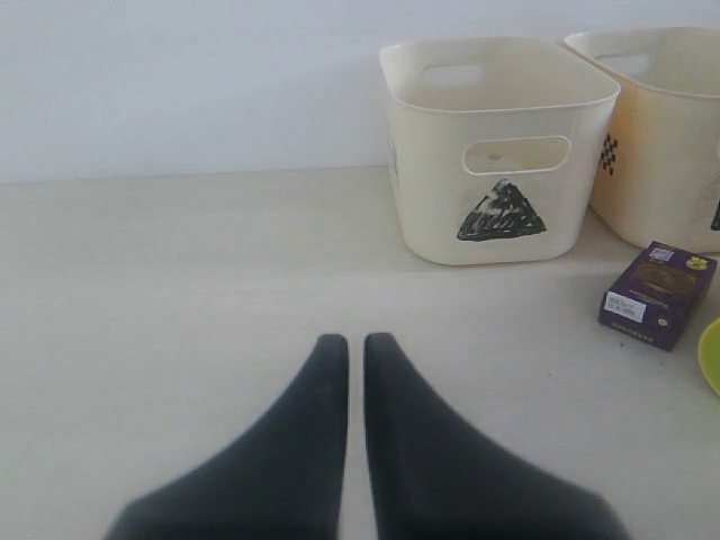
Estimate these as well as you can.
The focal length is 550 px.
If you measured straight from point <399, 227> to the purple box located at <658, 295> with a ruler, what would you get?
A. 0.767m
B. 0.238m
C. 1.378m
D. 0.427m
B
Which one is less deep in the scene, the purple box located at <658, 295> or point <429, 187>?
A. the purple box located at <658, 295>
B. point <429, 187>
A
How much is the distance from point <54, 330> to point <429, 187>?
A. 0.314m
B. 0.130m
C. 0.202m
D. 0.084m
A
For this image, determine the depth of point <399, 227>.
A. 0.547m
B. 1.132m
A
Say the depth of point <457, 421>.
A. 0.115m
B. 0.076m
B
In this picture, how far from the camera is point <600, 268>?
A. 0.792m
B. 0.468m
B
Is point <672, 137> in excess of 0.2m from the lens?
A. No
B. Yes
B
